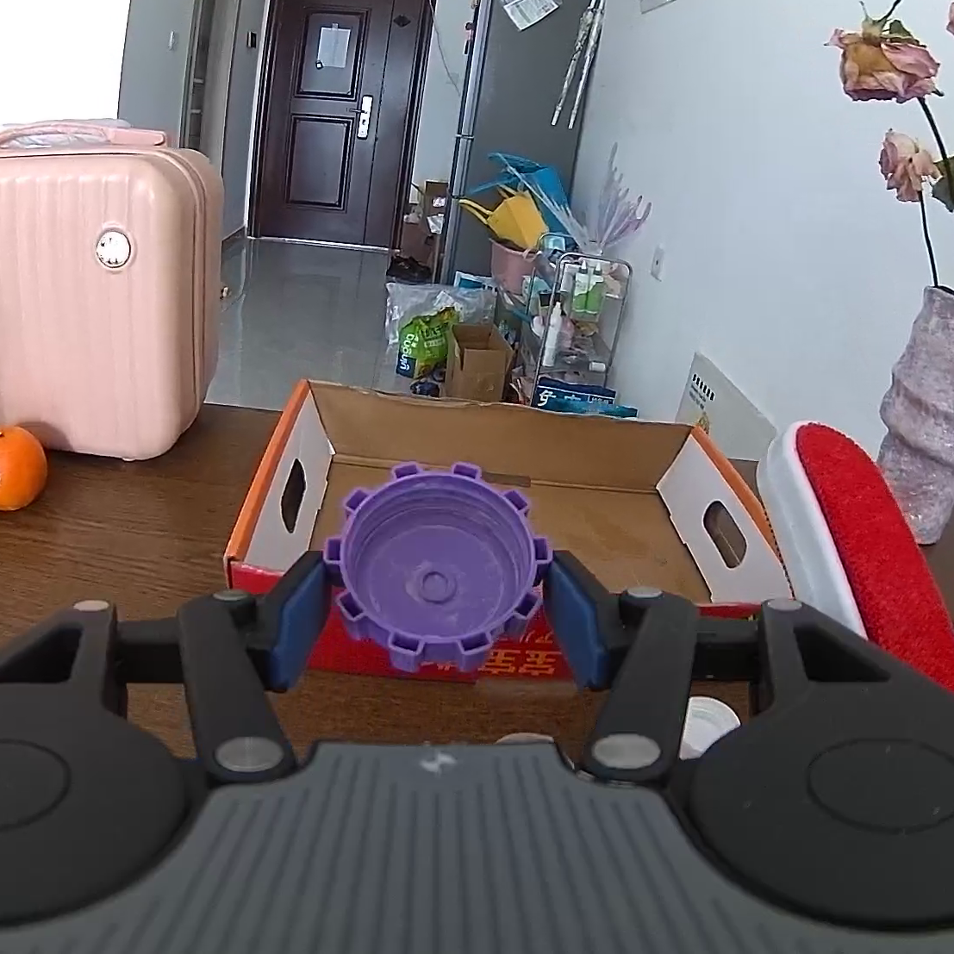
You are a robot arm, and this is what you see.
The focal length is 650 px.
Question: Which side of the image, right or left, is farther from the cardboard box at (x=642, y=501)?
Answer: left

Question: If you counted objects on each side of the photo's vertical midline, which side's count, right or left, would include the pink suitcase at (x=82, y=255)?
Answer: left

